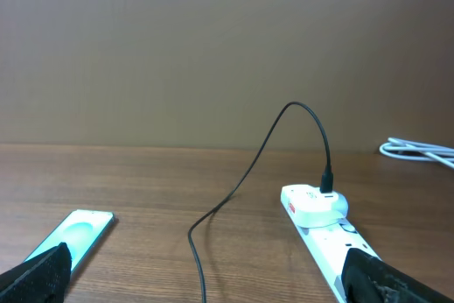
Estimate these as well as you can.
In the photo, the phone located at (x=80, y=230) is found to the left of the gripper.
The fingertips would draw even with the phone located at (x=80, y=230) after a forward move of 232 mm.
